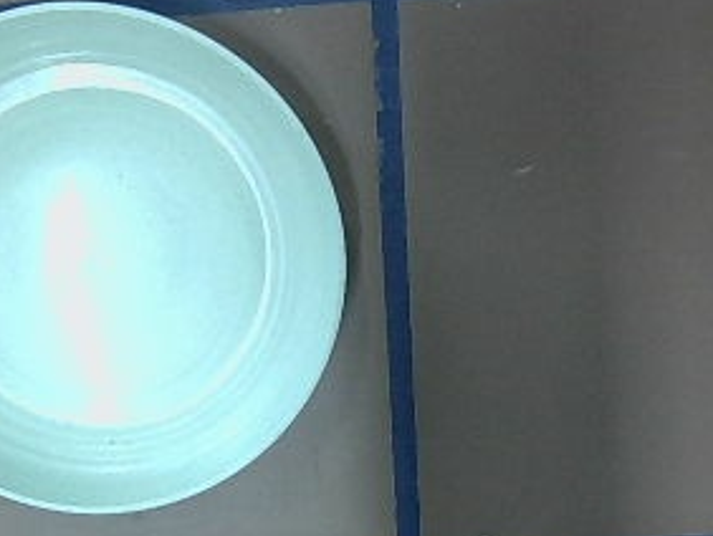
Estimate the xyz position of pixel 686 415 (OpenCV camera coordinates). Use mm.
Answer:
(134, 61, 493)

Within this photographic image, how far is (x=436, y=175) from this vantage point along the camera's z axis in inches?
18.48

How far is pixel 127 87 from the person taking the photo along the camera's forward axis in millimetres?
446

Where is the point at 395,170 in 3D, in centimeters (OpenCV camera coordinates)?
(1.5, -3.8, 46.8)

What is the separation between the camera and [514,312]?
48.1cm

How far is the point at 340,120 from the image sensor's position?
0.463 m

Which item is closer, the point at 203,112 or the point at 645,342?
the point at 203,112

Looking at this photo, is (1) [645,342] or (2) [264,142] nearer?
(2) [264,142]

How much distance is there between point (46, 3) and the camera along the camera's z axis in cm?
42.4

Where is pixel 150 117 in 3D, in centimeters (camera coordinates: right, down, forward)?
(-7.9, -5.7, 45.0)

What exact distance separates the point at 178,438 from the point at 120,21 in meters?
0.164

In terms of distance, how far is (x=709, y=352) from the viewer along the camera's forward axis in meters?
0.488

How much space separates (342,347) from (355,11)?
0.131 m

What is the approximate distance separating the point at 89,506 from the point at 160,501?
2.9cm

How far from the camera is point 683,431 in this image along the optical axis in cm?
49.4

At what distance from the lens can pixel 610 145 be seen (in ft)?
1.543

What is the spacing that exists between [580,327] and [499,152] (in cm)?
7.8

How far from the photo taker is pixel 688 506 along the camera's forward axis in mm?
500

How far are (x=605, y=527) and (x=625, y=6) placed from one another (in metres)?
0.210

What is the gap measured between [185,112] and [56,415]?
5.25 inches

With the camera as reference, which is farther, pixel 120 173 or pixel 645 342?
pixel 645 342
